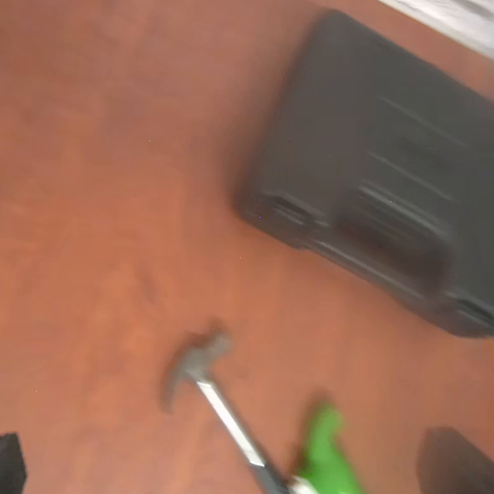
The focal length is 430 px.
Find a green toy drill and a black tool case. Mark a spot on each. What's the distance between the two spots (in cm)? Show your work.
Green toy drill: pixel (325, 484), depth ≈ 31.0 cm
Black tool case: pixel (392, 172), depth ≈ 33.8 cm
Difference across the image ≈ 22.3 cm
Depth difference = 33.8 − 31.0 = 2.8 cm
Distance = √(difference across the image² + depth difference²) = √(22.3² + 2.8²) = 22.5 cm
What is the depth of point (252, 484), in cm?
31.1
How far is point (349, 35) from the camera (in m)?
0.378
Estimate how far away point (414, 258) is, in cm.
34.5
